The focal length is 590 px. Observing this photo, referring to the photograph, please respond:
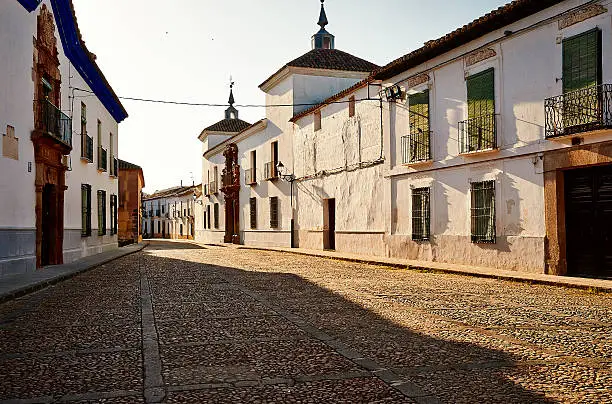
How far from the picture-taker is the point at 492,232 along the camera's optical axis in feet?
46.9

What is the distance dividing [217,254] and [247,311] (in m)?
16.0

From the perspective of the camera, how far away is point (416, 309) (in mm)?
7555

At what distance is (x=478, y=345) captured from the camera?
17.4ft

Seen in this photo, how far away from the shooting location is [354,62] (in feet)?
98.7

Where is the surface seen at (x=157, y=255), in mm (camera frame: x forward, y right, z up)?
(22938, -5746, -2070)

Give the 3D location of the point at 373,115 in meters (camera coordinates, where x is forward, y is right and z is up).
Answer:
(20.30, 2.31, 2.96)

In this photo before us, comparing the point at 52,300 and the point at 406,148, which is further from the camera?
the point at 406,148

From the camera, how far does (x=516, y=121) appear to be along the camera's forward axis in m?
13.5

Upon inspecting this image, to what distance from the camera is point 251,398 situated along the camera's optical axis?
372 centimetres

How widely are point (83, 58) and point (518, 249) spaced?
559 inches

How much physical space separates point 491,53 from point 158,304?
10113 mm

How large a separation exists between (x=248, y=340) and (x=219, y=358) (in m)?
0.76

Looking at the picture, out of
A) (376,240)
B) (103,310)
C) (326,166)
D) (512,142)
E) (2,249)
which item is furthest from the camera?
(326,166)

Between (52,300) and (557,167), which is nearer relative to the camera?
(52,300)

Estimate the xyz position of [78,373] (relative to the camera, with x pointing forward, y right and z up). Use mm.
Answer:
(4430, -1700, -1282)

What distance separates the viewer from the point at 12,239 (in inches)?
469

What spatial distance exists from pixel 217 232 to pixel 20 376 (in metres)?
38.4

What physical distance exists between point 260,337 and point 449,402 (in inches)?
98.7

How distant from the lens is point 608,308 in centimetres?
786

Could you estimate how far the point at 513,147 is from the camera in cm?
1362

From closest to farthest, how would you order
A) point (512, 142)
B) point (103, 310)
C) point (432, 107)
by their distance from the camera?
point (103, 310), point (512, 142), point (432, 107)

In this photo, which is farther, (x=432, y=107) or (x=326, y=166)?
(x=326, y=166)
